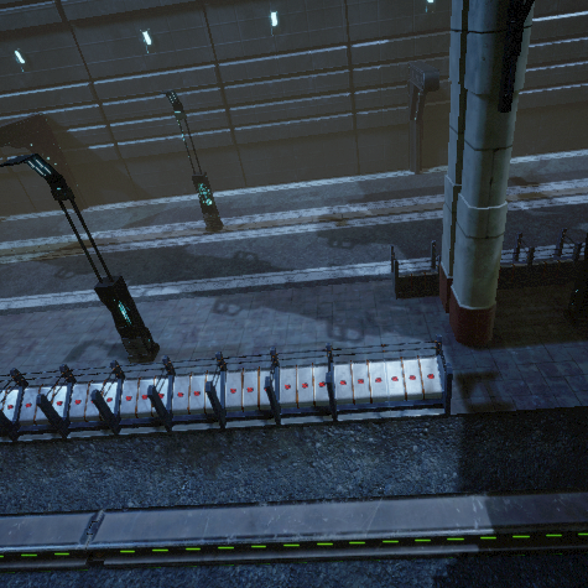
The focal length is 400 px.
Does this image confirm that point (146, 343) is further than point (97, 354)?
No

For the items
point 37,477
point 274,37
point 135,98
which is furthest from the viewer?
point 135,98

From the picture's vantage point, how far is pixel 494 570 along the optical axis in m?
6.79

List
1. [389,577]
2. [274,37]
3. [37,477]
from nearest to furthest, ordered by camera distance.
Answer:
1. [389,577]
2. [37,477]
3. [274,37]

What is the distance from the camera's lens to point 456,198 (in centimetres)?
846

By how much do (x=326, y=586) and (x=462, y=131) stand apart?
882 cm

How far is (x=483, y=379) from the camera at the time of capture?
856cm

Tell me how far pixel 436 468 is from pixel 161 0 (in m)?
19.7

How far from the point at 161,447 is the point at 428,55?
18.0m

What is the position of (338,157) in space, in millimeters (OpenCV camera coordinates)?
(2310, -6980, 19629)

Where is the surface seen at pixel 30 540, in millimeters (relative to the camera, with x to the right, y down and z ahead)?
(-4856, 4536, 8088)

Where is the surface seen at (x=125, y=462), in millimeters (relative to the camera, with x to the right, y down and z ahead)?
(-3640, 3642, 9250)

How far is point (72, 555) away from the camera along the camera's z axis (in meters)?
8.25

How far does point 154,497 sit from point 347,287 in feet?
23.6

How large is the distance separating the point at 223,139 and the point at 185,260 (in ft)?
24.8

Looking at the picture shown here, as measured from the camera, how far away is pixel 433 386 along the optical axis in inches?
322

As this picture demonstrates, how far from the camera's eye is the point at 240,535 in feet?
24.2

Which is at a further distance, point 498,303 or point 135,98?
point 135,98

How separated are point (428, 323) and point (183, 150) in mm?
15498

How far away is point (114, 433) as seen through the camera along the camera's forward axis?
30.1 ft

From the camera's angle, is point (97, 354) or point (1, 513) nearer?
point (1, 513)

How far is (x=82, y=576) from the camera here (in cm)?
811

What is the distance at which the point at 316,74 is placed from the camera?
17.3m
